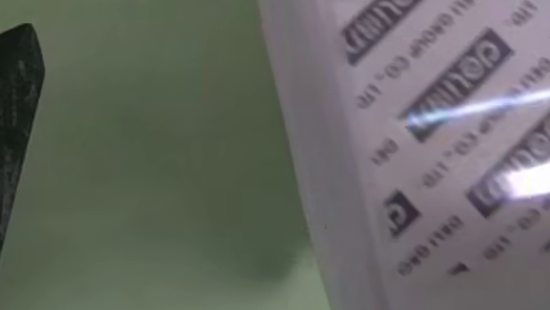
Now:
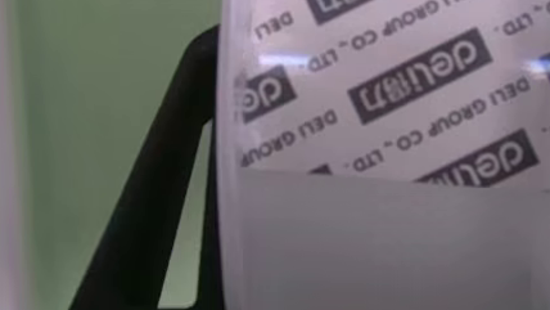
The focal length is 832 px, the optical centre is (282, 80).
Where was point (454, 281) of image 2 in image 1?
out of view
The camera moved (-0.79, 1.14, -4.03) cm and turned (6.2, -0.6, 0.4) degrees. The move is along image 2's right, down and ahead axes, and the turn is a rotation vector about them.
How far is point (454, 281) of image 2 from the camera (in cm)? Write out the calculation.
In image 1: out of view, so can't triangulate
Estimated depth: about 12.2 cm
